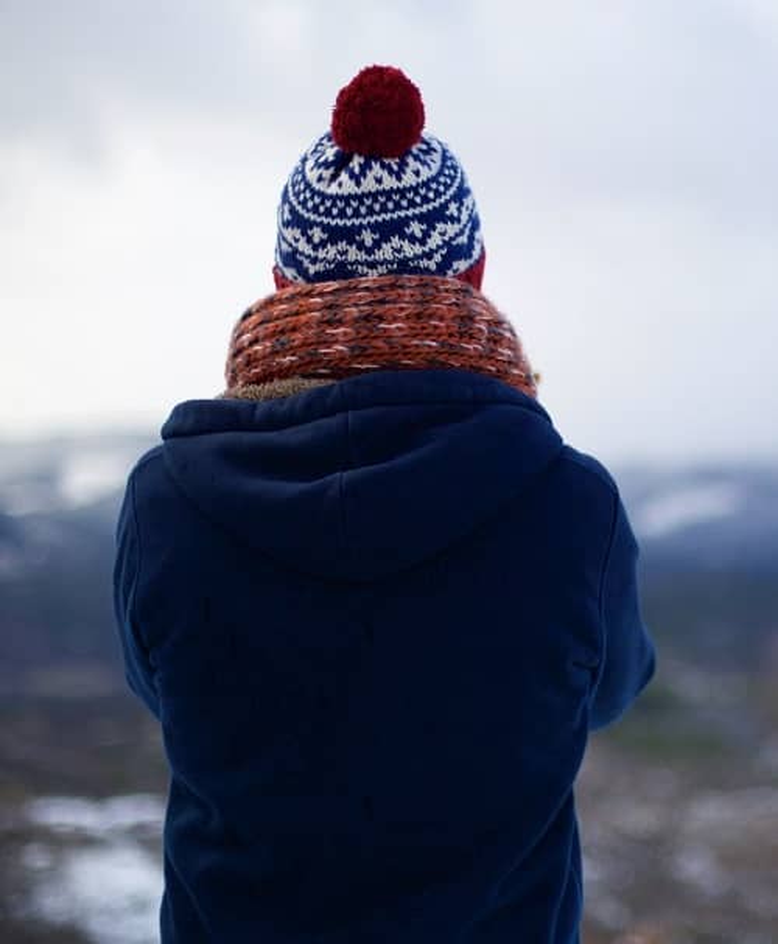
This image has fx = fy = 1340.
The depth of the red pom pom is 130 cm.
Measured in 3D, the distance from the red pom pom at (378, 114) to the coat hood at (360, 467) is 36 cm.
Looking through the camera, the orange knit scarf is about 123 cm away.
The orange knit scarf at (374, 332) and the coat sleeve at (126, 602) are 36 cm apart.
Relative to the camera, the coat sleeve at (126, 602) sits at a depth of 130 cm.
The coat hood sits 119 cm from the camera.
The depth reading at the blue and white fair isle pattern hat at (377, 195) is 130 cm.
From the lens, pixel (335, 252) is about 131 cm away.
